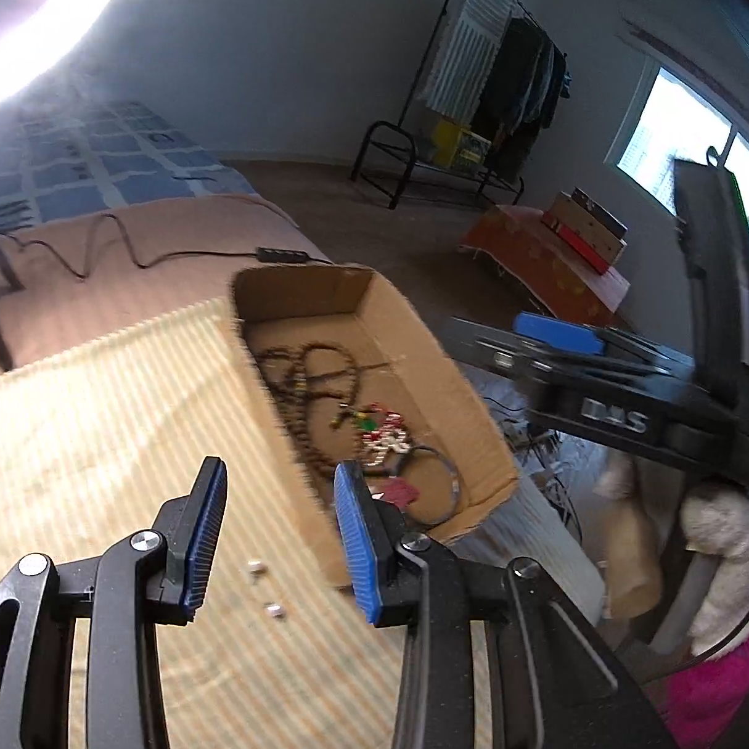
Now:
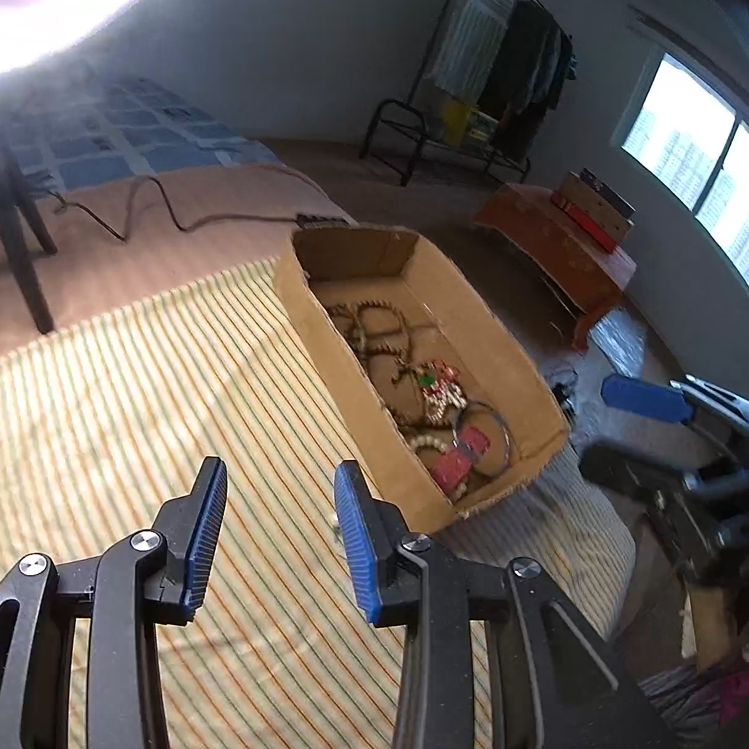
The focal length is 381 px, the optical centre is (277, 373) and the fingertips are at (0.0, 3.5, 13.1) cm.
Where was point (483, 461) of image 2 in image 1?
[419, 510]
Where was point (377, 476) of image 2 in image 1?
[302, 523]
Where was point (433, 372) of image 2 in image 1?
[376, 416]
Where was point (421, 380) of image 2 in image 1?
[363, 424]
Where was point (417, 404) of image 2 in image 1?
[355, 450]
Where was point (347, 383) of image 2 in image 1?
[270, 432]
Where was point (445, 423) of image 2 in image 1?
[383, 469]
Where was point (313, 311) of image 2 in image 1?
[242, 357]
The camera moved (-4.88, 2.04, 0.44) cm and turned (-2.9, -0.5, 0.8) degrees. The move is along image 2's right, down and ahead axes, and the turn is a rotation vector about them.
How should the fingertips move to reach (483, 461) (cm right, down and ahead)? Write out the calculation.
Same point in image 1: (419, 510)
Lens distortion: too large to triangulate
Estimated depth: about 27.9 cm
Right of the camera: about 17.3 cm
Down from the camera: about 7.4 cm
Offset = (right, down, depth) - fingertips = (17.3, 7.4, 27.9) - (0.0, 3.5, 13.1) = (17.3, 3.9, 14.8) cm
Between the fingers? no
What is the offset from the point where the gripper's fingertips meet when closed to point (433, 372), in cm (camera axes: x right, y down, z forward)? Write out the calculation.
Same point in image 1: (376, 416)
Lens distortion: too large to triangulate
Estimated depth: about 31.6 cm
Right of the camera: about 13.7 cm
Down from the camera: about 0.0 cm
Offset = (right, down, depth) - fingertips = (13.7, 0.0, 31.6) - (0.0, 3.5, 13.1) = (13.7, -3.5, 18.5) cm
Between the fingers? no
